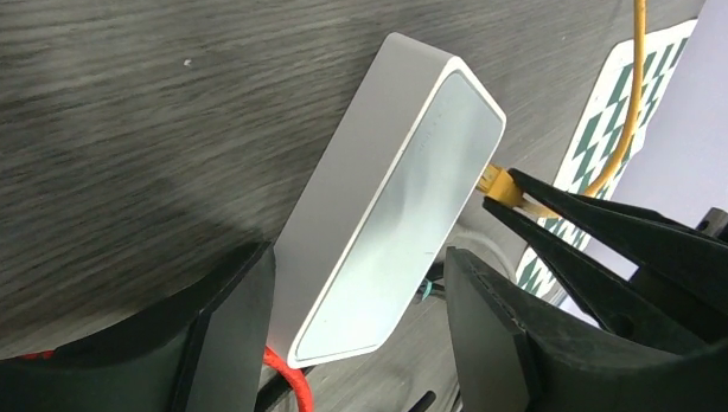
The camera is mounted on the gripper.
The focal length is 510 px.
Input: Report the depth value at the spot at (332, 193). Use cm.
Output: 14.5 cm
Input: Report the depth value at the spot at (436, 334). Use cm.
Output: 34.9 cm
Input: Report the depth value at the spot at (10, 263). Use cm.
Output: 9.4 cm
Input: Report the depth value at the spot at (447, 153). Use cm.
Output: 16.3 cm
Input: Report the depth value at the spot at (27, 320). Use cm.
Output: 10.3 cm
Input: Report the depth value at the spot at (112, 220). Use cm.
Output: 10.6 cm
